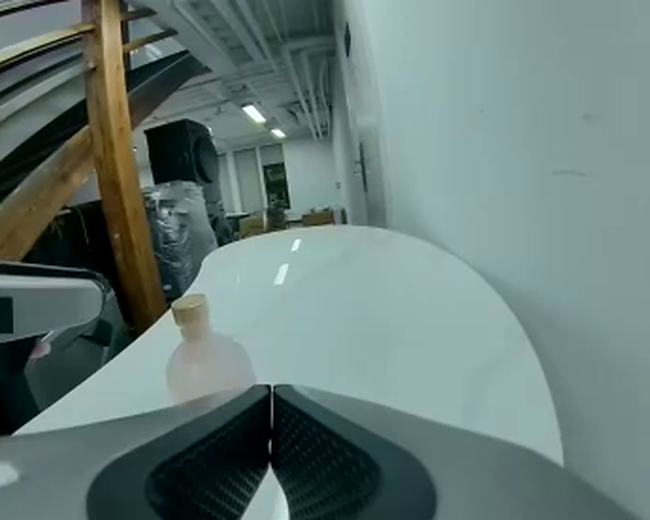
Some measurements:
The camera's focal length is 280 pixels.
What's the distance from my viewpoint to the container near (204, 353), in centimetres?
about 20.5 cm

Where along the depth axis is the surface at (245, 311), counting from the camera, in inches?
about 16.8 in

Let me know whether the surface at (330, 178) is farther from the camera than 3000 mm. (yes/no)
yes

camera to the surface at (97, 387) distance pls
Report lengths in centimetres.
about 24.7 cm

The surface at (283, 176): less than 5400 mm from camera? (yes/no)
yes

